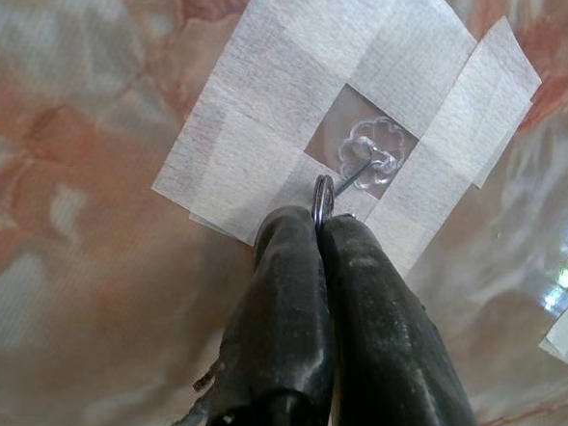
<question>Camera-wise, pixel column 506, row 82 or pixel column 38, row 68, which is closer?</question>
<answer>pixel column 38, row 68</answer>
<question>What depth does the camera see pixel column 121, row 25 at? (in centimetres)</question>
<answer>8.4 cm</answer>
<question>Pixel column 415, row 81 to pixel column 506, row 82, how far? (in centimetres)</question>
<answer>3.5 cm</answer>
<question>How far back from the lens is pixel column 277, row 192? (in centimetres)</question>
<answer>11.4 cm</answer>
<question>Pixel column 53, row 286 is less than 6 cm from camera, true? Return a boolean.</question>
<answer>false</answer>
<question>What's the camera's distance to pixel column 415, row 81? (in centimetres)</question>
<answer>11.5 cm</answer>
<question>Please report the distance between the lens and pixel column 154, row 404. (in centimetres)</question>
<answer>13.3 cm</answer>
